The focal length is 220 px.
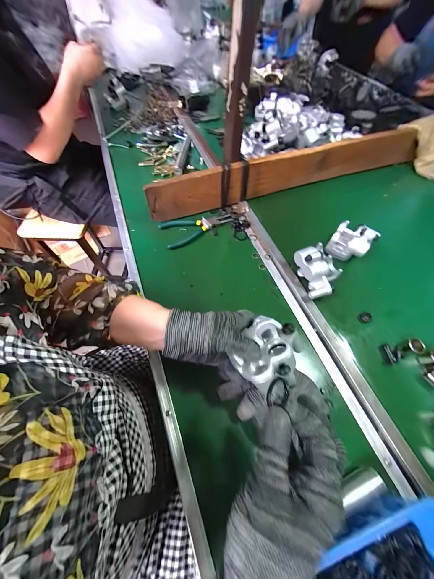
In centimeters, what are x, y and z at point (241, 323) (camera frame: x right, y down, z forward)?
(3.1, 4.4, 28.0)

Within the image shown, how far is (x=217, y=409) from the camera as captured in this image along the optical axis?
329 mm

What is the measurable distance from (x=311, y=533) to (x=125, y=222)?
548 mm

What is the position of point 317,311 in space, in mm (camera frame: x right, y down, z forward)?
(184, 40, 401)

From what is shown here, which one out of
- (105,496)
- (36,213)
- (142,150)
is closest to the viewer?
(105,496)

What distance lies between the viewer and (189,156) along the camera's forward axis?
63.6 cm

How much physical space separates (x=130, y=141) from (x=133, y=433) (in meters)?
0.75

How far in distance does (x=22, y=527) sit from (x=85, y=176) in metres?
0.88

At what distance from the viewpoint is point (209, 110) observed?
2.670ft

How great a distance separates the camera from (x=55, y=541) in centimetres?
14.1

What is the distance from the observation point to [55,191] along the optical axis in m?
0.68

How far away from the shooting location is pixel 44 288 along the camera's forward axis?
227 millimetres

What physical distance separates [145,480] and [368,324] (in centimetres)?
42.9

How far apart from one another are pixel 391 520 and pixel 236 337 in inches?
9.97

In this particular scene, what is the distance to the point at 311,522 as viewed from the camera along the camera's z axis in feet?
0.46

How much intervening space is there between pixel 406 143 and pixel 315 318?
1.917ft

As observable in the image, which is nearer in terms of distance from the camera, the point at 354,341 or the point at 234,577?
the point at 234,577

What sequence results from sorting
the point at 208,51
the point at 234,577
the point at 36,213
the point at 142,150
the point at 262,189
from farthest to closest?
the point at 208,51, the point at 36,213, the point at 142,150, the point at 262,189, the point at 234,577

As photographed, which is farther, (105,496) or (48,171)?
(48,171)

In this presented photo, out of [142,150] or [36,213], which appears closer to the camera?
[142,150]

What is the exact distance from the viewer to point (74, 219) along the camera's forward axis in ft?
2.57

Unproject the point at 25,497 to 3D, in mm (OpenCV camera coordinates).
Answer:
(-122, 133, 140)

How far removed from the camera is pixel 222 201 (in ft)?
1.70
